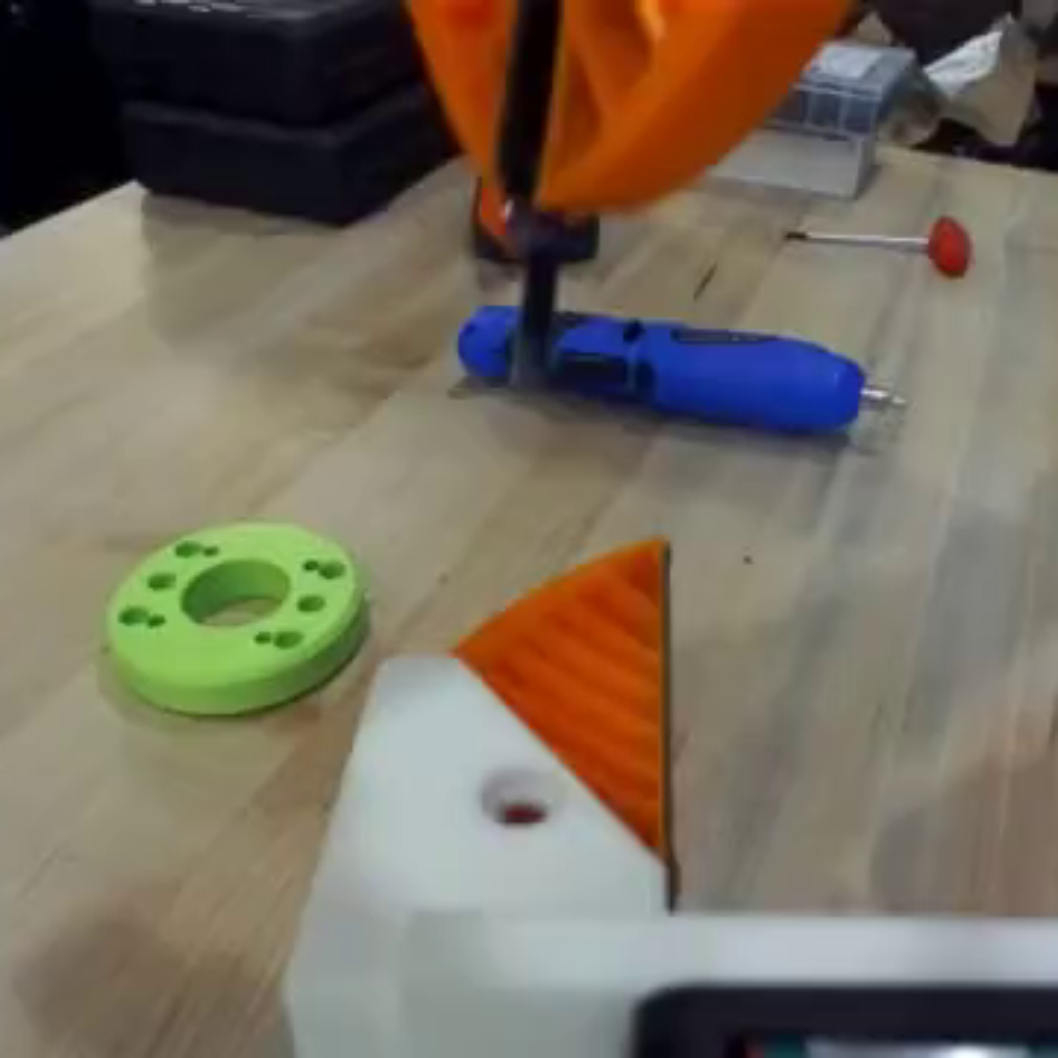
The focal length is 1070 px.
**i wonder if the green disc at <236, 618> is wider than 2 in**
yes

